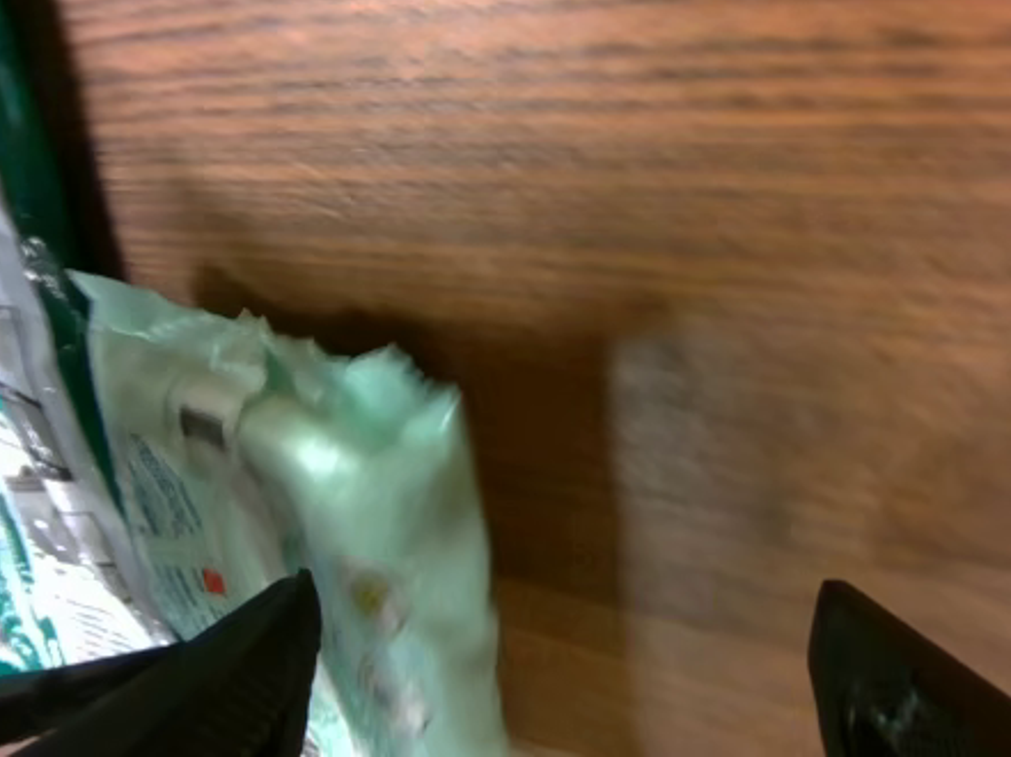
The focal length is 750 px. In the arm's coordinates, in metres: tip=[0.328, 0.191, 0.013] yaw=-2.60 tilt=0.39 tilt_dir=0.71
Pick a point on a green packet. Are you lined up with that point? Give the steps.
Green packet: pixel (292, 462)
Going straight down, the gripper lands at: (623, 499)
Gap right in the picture ≈ -0.038 m
Gap up in the picture ≈ 0.015 m
Picture right, in the arm's axes = (cos(yaw), sin(yaw)) = (cos(-2.60), sin(-2.60)) = (-0.857, -0.516)
Picture up, in the arm's axes = (-sin(yaw), cos(yaw)) = (0.516, -0.857)
Move = gap right × picture right + gap up × picture up = -0.038 × (-0.857, -0.516) + 0.015 × (0.516, -0.857) = (0.040, 0.007) m
New position = tip + move = (0.328, 0.191) + (0.040, 0.007) = (0.368, 0.198) m
Distance to move = √(0.040² + 0.007²) = 0.041 m
Lined up (within 0.02 m)? 0.041 ≥ 0.02, so no
